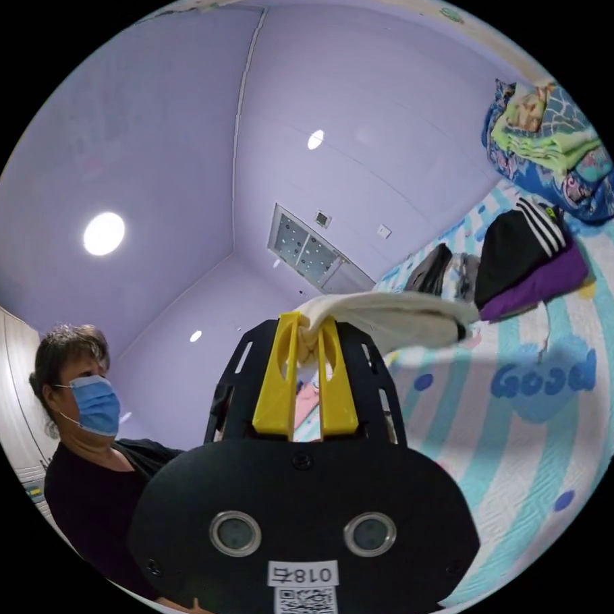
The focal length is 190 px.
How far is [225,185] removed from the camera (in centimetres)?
221.5

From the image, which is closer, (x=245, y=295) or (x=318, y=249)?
(x=318, y=249)

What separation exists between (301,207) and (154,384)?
349.1 centimetres

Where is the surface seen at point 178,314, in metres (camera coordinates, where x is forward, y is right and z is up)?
(2.984, -2.311, -0.119)

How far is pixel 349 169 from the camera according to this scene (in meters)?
1.30

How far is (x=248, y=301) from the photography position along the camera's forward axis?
10.915ft

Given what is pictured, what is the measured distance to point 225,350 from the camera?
9.624 feet

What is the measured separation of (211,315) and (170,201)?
1969 millimetres

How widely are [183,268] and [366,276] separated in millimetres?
2806

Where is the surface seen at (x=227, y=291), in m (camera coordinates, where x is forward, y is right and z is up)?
(3.321, -1.464, 0.286)

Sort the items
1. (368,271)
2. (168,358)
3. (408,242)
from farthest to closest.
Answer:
(168,358), (368,271), (408,242)

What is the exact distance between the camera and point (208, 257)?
10.196 feet

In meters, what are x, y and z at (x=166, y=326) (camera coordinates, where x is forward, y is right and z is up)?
(2.852, -2.505, -0.330)

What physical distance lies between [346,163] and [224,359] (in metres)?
3.06

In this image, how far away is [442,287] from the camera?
54.3cm

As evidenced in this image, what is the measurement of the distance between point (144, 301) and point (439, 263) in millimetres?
3556

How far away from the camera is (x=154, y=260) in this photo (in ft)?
6.97

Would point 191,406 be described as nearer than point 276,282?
Yes

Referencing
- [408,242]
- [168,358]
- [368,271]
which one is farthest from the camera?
[168,358]

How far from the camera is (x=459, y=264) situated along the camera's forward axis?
0.54m

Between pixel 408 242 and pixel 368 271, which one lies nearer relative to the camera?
pixel 408 242

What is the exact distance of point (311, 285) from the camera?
2.85m

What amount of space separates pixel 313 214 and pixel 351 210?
0.47 meters
